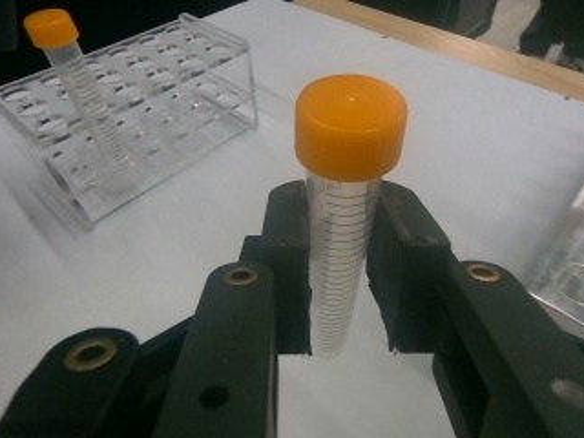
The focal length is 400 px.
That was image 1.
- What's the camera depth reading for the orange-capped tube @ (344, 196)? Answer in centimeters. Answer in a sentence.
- The camera depth at the orange-capped tube @ (344, 196) is 7.8 centimetres.
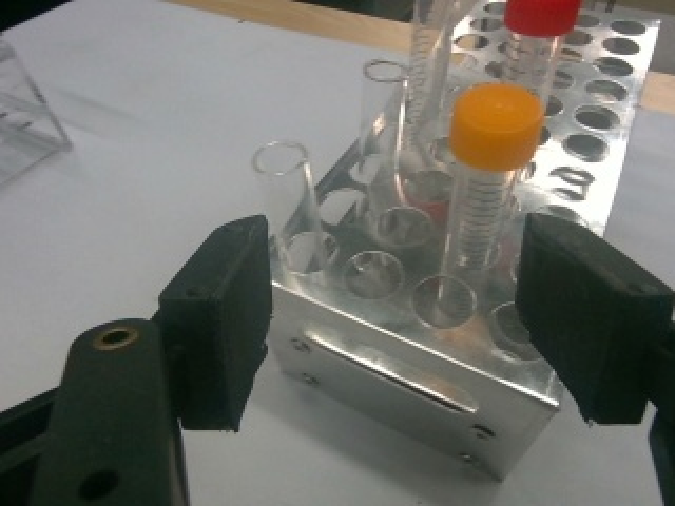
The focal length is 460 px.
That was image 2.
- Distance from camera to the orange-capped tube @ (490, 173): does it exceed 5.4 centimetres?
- yes
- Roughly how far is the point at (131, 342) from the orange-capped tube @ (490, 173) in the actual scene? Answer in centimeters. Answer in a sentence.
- Taking depth into account, the point at (131, 342) and the orange-capped tube @ (490, 173) are 8.4 centimetres apart.
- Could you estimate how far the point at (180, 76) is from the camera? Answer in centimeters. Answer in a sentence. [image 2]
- The camera sees the point at (180, 76) at a depth of 38.5 centimetres.
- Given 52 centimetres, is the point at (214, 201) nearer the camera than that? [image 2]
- yes
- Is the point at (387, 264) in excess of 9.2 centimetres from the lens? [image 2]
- yes
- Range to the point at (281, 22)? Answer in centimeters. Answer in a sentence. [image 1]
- From the look of it, the point at (281, 22) is 47.6 centimetres from the camera.
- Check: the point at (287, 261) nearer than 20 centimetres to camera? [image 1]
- yes
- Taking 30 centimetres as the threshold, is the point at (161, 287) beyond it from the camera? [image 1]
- no
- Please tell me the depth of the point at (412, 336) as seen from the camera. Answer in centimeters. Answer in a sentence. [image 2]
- Relative to the camera, the point at (412, 336) sits at a depth of 12.9 centimetres.
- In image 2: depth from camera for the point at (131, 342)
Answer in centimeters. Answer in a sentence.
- The depth of the point at (131, 342) is 7.0 centimetres.
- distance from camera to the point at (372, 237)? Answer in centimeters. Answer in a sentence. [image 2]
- The distance from the camera to the point at (372, 237) is 15.4 centimetres.
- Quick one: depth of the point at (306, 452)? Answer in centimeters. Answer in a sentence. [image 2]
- The camera depth at the point at (306, 452) is 18.1 centimetres.
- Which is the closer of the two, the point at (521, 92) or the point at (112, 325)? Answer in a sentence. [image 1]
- Between the point at (521, 92) and the point at (112, 325), the one more in the foreground is the point at (112, 325).
